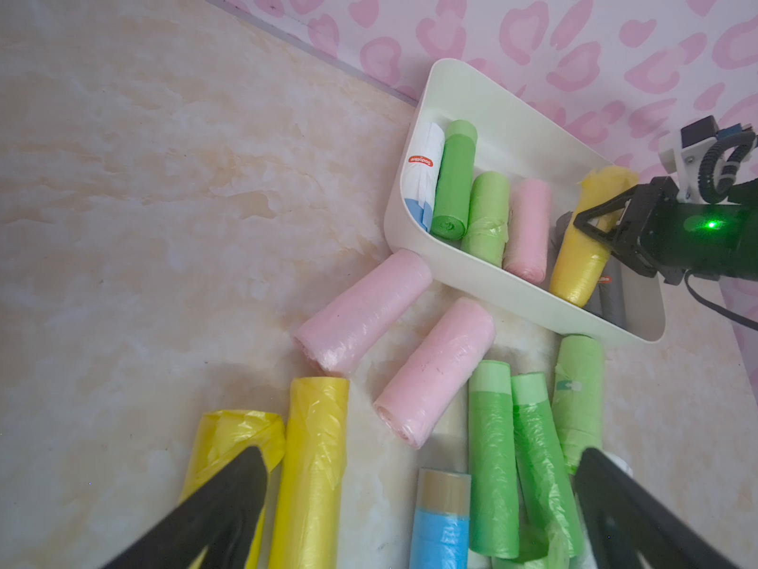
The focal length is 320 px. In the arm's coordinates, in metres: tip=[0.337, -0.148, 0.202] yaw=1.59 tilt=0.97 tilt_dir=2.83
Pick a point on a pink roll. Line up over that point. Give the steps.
Pink roll: at (529, 232)
Spot straight below the gripper: (326, 450)
Gap right in the picture: about 0.213 m
Gap up in the picture: about 0.218 m
Picture right, in the arm's axes = (cos(yaw), sin(yaw)) = (cos(1.59), sin(1.59)) = (-0.019, 1.000)
Picture up, in the arm's axes = (-sin(yaw), cos(yaw)) = (-1.000, -0.019)
Move = gap right * picture right + gap up * picture up = 0.213 * (-0.019, 1.000) + 0.218 * (-1.000, -0.019) = (-0.222, 0.209) m
Goal = tip + move = (0.337, -0.148) + (-0.222, 0.209) = (0.115, 0.061) m
Distance to move = sqrt((-0.222)^2 + 0.209^2) = 0.305 m
Lined up before moving (within 0.02 m)? 0.305 >= 0.02, so no
